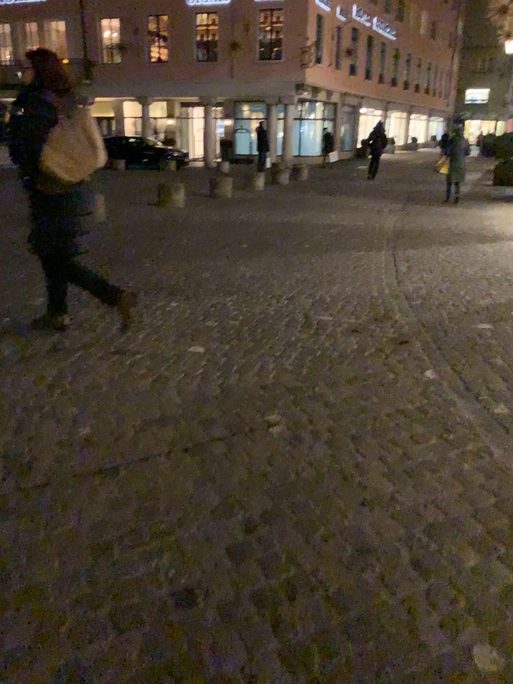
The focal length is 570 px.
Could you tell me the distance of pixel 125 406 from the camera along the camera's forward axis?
108 inches

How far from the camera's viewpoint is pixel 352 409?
2717 millimetres

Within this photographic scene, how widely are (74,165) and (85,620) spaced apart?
2.34 metres

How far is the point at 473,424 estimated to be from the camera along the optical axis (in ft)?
8.48

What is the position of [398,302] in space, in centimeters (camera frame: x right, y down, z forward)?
(114, -26, 452)

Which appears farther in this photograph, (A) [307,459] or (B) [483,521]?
(A) [307,459]

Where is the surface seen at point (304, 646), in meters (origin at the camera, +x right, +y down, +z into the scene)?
(0.13, 0.79, 1.44)

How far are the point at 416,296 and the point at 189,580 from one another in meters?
3.53

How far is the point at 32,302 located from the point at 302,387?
2508 millimetres

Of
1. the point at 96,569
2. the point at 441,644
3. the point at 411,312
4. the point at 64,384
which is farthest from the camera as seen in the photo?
the point at 411,312

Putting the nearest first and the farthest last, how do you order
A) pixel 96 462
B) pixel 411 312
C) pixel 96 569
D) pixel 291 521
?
pixel 96 569 → pixel 291 521 → pixel 96 462 → pixel 411 312

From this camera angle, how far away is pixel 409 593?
161 centimetres

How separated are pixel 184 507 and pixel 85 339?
1.90m

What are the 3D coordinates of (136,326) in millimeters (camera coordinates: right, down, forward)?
(-810, -58, 3854)

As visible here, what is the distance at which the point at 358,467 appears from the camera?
87.9 inches

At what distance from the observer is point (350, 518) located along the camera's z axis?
1.93 m

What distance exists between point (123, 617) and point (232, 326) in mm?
2500

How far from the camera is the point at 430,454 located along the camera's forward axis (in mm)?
2336

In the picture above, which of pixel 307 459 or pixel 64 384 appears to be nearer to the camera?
pixel 307 459

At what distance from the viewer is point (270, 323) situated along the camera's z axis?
3.95 metres

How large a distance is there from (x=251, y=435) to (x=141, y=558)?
2.76ft

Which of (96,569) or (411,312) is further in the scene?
(411,312)

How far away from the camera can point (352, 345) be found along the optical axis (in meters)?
3.56
